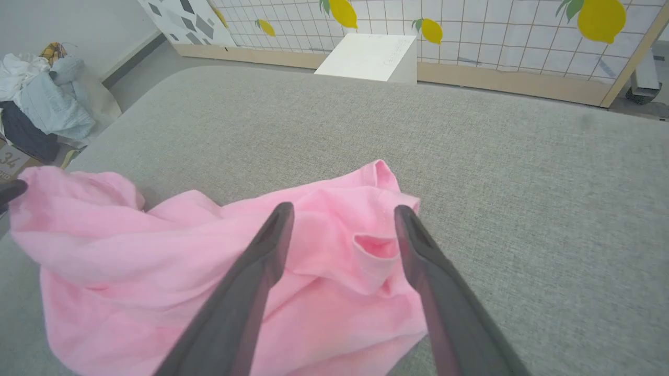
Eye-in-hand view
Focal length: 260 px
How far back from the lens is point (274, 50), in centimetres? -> Maybe 92.7 centimetres.
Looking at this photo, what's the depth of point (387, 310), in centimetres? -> Its depth is about 12.5 centimetres.
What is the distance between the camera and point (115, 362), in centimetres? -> 13.6 centimetres, roughly.
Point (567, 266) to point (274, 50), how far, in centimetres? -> roughly 101.9 centimetres
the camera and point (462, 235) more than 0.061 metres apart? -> Yes
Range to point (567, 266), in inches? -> Depth: 5.0 inches.
